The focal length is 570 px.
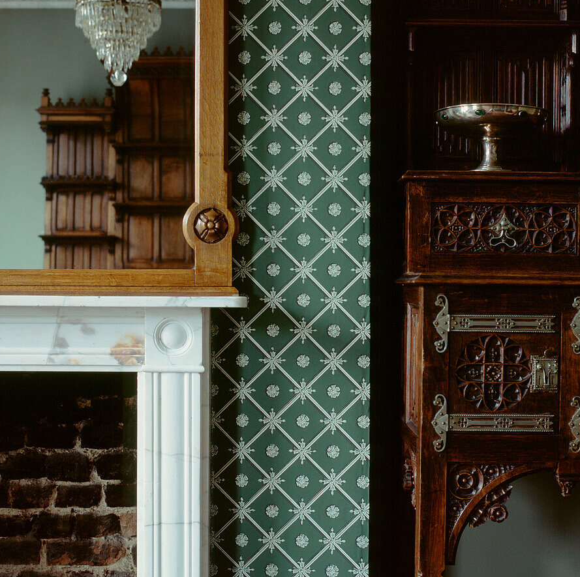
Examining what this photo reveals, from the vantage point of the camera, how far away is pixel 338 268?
1.63m

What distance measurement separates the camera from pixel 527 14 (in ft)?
5.82

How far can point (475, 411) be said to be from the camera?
142 centimetres

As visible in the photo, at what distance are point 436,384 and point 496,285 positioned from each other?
0.29 meters

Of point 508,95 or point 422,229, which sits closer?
point 422,229

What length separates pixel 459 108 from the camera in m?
1.56

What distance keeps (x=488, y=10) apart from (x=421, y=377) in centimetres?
116

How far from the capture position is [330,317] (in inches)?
64.2

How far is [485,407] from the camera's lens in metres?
1.43

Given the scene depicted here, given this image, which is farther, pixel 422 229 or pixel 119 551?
pixel 119 551

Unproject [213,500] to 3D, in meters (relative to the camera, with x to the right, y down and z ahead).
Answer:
(-0.22, 0.61, 1.61)

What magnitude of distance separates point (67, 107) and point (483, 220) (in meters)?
1.17

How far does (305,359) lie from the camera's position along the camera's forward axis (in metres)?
1.63

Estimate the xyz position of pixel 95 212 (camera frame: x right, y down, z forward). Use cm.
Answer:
(-54, -21, 155)

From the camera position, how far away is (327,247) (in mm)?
1628

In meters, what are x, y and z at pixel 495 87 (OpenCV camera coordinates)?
(0.65, -0.64, 1.83)

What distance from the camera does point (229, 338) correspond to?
5.31ft

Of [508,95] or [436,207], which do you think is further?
[508,95]

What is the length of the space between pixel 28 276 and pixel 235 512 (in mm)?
881

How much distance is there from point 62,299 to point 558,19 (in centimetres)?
166

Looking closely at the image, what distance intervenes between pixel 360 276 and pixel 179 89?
73 cm
